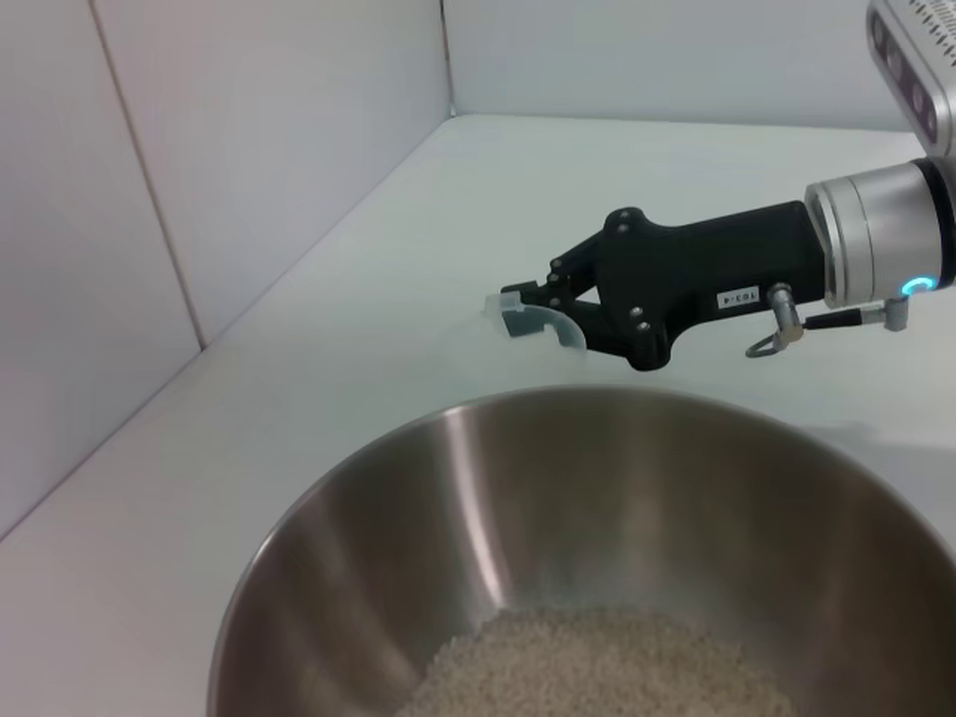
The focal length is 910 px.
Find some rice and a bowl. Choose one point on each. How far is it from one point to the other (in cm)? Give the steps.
Rice: pixel (548, 663), depth ≈ 35.0 cm
Bowl: pixel (695, 511), depth ≈ 35.0 cm
Gap across the image ≈ 8.1 cm
Depth gap = 35.0 - 35.0 = 0.0 cm
Total distance = √(gap across the image² + depth gap²) = √(8.1² + 0.0²) = 8.1 cm
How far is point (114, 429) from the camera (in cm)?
50.8
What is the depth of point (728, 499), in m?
0.34
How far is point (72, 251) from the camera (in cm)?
46.0
